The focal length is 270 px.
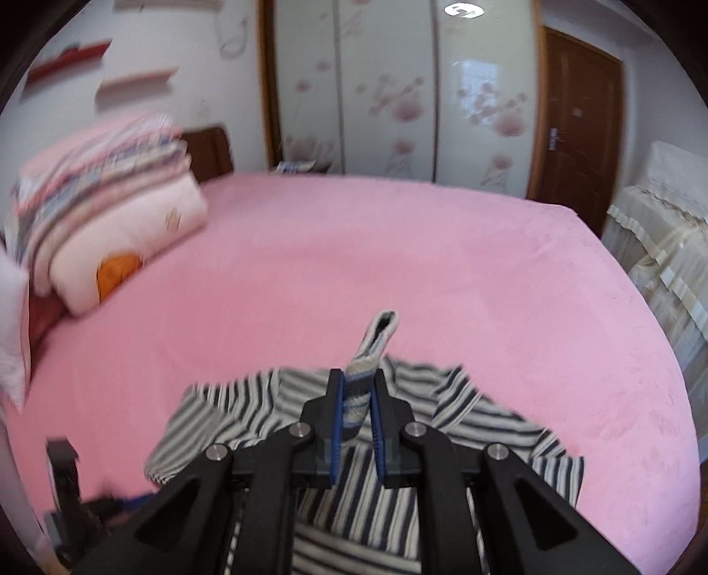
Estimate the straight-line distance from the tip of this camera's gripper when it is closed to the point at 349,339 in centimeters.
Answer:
29.1

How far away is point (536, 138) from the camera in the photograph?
125.9 cm

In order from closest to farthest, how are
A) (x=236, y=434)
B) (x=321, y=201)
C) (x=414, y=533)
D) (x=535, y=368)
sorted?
(x=414, y=533)
(x=236, y=434)
(x=535, y=368)
(x=321, y=201)

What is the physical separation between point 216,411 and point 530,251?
0.815 m

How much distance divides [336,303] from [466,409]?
0.293 metres

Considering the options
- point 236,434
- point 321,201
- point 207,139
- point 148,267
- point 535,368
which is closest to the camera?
point 236,434

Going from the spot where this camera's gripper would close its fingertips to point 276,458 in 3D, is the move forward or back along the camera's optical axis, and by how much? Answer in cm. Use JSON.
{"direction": "back", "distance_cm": 6.7}

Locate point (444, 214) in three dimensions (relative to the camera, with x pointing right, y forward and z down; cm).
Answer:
(30.5, 85.2, -30.8)

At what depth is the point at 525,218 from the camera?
0.847 meters

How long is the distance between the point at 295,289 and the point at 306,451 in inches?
18.96

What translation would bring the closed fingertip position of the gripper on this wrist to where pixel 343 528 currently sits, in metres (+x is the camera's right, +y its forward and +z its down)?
(-0.013, 0.072, 0.187)

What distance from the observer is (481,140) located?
1.446 meters

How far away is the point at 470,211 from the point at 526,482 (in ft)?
3.269

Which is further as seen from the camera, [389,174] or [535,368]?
[389,174]

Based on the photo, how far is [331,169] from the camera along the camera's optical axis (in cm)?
200.4

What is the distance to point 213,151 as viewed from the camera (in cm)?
135.5

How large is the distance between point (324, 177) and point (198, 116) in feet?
3.403

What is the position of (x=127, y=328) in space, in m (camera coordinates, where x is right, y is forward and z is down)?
(-0.514, 0.448, 0.054)

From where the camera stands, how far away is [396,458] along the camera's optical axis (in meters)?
0.066

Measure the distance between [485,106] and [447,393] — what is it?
6.144 ft

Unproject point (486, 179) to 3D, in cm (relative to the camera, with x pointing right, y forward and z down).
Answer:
(92.8, 160.6, -88.7)

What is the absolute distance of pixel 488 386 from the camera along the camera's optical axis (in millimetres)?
330

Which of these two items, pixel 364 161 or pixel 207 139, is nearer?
pixel 207 139

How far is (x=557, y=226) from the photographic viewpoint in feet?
2.588

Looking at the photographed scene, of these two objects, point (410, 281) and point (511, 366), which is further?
point (410, 281)

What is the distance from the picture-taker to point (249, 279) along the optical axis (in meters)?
0.573

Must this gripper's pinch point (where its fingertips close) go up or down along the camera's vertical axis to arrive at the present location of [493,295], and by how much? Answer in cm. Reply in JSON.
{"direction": "up", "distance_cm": 5.5}
